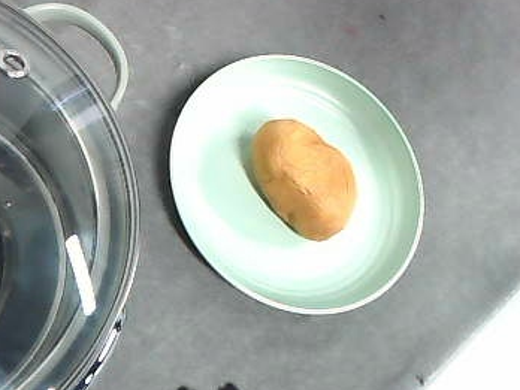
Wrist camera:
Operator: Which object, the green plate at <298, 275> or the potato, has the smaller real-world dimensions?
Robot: The potato
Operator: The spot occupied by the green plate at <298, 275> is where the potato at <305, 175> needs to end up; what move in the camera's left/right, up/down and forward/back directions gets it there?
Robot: Left 0.00 metres, down 0.07 metres and forward 0.02 metres
